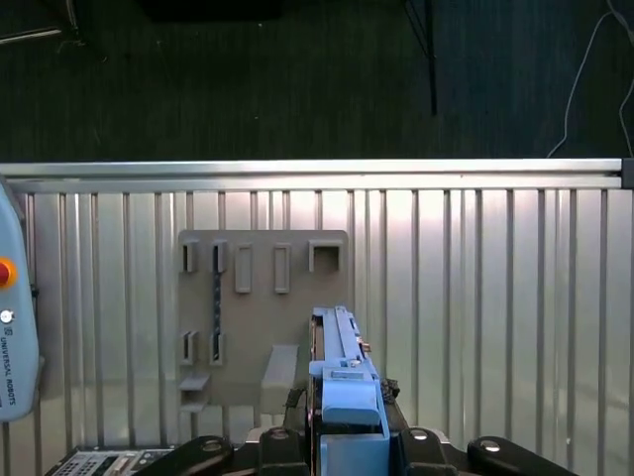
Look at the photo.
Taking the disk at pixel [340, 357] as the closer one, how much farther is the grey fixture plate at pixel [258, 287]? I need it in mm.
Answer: 303
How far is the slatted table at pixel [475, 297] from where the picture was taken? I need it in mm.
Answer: 487
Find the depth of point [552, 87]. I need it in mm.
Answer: 1300
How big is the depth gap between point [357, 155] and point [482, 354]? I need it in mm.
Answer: 793
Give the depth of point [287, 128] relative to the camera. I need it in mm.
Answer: 1276
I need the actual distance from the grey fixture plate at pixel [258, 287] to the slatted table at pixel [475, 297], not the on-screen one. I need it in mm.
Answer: 270
